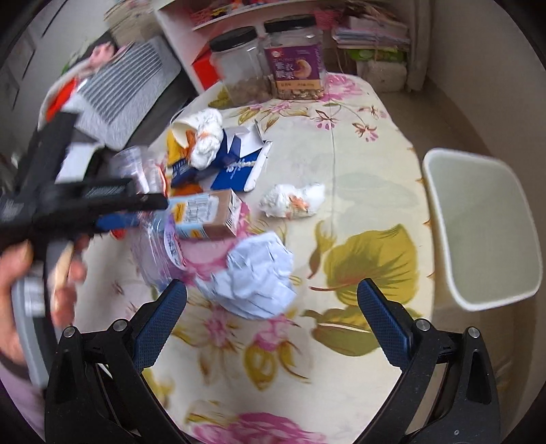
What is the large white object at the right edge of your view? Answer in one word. Basin
Where along the depth axis is the bottle @ (160, 246), counting from the camera? Use mm. Roughly is fine. Leave out the unit. 207
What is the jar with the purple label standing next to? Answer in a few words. Another clear jar with a dark lid
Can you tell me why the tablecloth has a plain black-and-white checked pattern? The tablecloth isn't checked; it has a floral pattern with pink flowers and green-yellow leaves.
depth of the small brown carton @ (205, 215)
Use mm. Roughly is fine. Leave out the unit. 234
